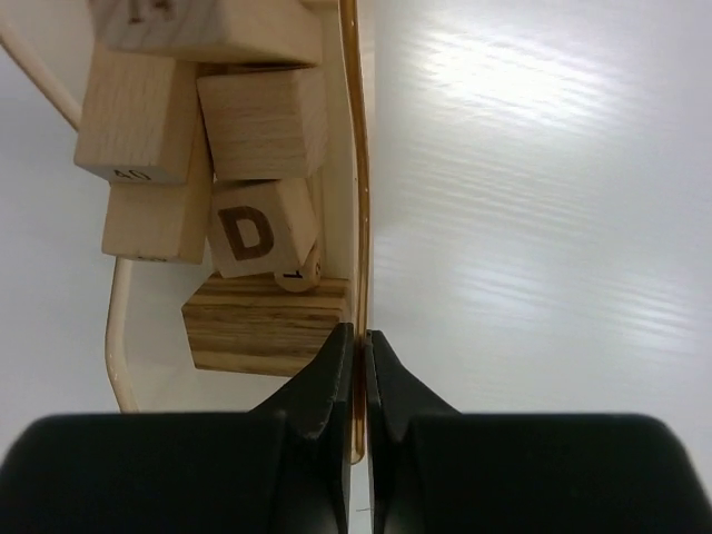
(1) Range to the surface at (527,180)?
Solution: Around 17.4 centimetres.
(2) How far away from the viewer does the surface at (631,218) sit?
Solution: Around 18.1 centimetres.
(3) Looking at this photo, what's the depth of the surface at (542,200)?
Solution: Around 17.8 centimetres.
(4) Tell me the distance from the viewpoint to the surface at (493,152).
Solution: Around 16.9 centimetres.
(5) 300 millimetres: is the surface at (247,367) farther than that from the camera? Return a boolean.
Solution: False
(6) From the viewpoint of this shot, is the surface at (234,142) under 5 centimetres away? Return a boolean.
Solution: False
